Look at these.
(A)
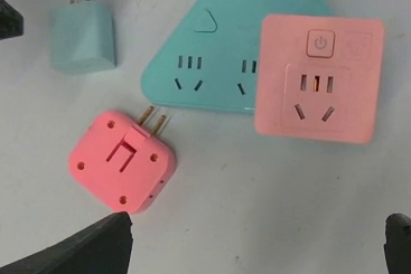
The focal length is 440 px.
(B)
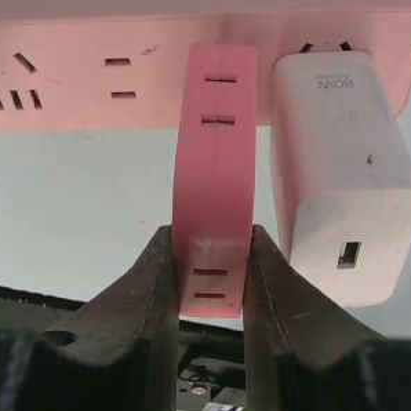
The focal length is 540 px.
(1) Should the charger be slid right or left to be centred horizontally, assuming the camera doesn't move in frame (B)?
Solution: left
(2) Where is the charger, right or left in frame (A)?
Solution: left
